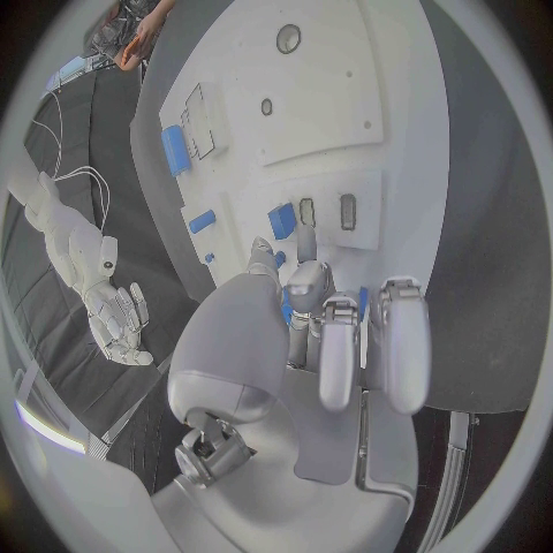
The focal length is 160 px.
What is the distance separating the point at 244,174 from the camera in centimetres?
15.8

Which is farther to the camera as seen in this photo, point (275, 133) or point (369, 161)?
point (275, 133)

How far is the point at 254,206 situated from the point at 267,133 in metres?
0.072

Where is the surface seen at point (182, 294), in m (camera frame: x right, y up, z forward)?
(-0.791, -0.098, 1.142)

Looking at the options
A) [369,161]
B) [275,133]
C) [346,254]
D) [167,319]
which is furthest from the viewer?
[167,319]

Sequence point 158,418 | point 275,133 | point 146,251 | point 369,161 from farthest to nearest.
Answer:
point 146,251 → point 158,418 → point 275,133 → point 369,161

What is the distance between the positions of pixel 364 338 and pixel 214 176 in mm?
257

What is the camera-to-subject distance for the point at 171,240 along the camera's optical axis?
45.9 cm

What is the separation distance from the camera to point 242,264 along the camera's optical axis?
0.789 feet

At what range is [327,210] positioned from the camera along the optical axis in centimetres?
12.1

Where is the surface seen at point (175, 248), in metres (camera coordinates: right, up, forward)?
(-0.352, 0.085, 0.462)

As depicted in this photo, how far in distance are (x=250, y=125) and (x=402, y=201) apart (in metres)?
0.142

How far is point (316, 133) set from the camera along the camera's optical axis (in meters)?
0.095

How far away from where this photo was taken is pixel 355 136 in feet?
0.268

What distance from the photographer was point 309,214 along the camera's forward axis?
133mm

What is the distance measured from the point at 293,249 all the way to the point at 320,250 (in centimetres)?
3.4

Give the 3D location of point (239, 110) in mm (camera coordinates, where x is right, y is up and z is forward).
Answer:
(-39, 135, 117)

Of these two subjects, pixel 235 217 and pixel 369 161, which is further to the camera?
pixel 235 217

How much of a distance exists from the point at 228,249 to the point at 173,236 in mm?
330

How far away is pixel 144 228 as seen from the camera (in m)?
0.770

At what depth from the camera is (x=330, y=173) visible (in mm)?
107

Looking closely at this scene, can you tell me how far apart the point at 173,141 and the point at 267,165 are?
0.168 metres
